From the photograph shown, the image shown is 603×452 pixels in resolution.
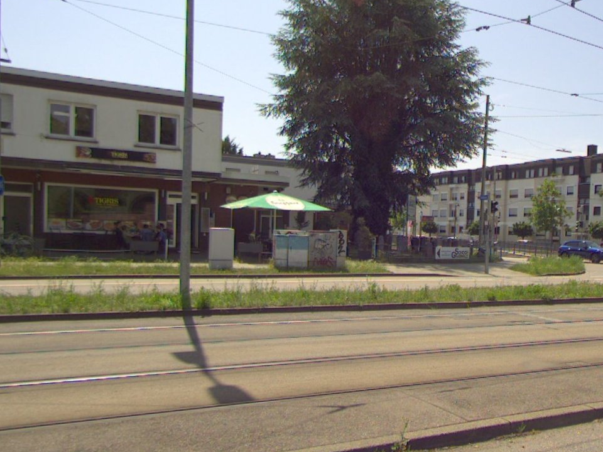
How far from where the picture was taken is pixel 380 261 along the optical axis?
80.9 feet

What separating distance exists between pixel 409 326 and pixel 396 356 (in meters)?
2.26

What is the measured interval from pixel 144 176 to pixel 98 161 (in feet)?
9.64

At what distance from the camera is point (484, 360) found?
720 cm

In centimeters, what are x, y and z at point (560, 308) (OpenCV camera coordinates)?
(534, 163, 1208)

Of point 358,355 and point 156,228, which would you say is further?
point 156,228

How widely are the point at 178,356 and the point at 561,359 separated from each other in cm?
458

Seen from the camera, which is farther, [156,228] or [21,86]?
[156,228]

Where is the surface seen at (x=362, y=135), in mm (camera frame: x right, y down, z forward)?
(3923, -5473, 39044)

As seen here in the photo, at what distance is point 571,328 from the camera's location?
962 centimetres

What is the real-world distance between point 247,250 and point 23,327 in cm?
2086

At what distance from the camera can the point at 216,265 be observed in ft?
72.9

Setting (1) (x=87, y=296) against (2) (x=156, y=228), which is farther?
(2) (x=156, y=228)

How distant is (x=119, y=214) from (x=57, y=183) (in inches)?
122

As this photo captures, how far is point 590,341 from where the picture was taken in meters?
8.47

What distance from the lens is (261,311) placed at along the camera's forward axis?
10879mm

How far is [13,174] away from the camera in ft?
90.8

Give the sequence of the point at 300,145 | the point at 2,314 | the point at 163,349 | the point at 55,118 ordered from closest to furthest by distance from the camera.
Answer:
the point at 163,349
the point at 2,314
the point at 55,118
the point at 300,145

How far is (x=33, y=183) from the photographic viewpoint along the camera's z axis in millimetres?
27913

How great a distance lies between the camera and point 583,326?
32.0ft

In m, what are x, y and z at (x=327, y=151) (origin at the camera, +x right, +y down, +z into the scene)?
(1.78, -4.55, 39.87)

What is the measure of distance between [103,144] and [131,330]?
1923 cm

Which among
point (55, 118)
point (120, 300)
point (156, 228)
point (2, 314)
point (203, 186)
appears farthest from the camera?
point (55, 118)
